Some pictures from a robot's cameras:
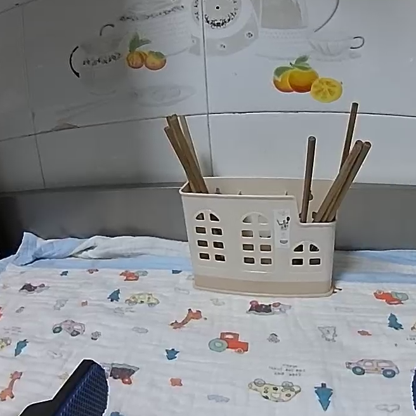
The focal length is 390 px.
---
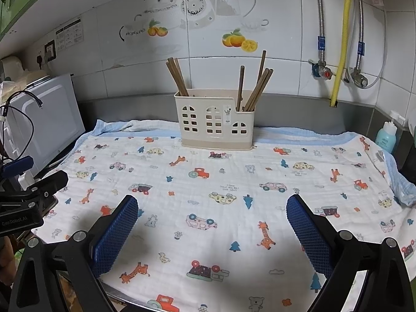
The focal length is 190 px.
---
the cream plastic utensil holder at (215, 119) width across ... 188 millimetres
